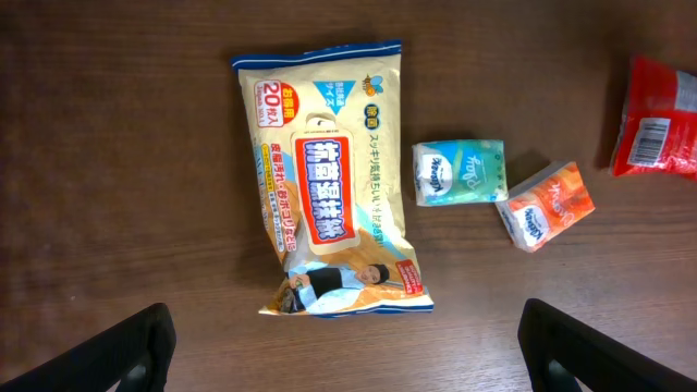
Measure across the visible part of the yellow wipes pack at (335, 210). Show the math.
Real size ~ 20.8 cm
Endpoints: (317, 51), (347, 313)
Size in the image = sqrt((347 - 317)**2 + (313 - 51)**2) = 264 px
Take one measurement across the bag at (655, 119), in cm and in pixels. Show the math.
Real size ~ 10.3 cm
Endpoints: (653, 172), (658, 63)
Size in the image = sqrt((658 - 653)**2 + (172 - 63)**2) = 109 px
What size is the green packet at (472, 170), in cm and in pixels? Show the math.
Real size ~ 7.7 cm
Endpoints: (414, 174), (504, 169)
Size in the image = sqrt((504 - 414)**2 + (174 - 169)**2) = 90 px
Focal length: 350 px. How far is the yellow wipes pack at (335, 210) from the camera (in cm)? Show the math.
Depth = focal length * real size / size in the image = 350 * 20.8 / 264 = 27.6 cm
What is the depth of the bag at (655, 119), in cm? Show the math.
Depth = focal length * real size / size in the image = 350 * 10.3 / 109 = 33.1 cm
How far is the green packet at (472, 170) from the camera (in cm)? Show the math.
Depth = focal length * real size / size in the image = 350 * 7.7 / 90 = 29.9 cm
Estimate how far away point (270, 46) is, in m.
0.301
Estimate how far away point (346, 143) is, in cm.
27.9
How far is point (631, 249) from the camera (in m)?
0.347
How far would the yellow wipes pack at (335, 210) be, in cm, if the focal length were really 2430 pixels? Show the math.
Depth = focal length * real size / size in the image = 2430 * 20.8 / 264 = 191.5 cm
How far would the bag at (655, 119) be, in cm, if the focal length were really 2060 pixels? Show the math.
Depth = focal length * real size / size in the image = 2060 * 10.3 / 109 = 194.7 cm
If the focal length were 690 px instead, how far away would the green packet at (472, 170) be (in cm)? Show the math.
Depth = focal length * real size / size in the image = 690 * 7.7 / 90 = 59.0 cm
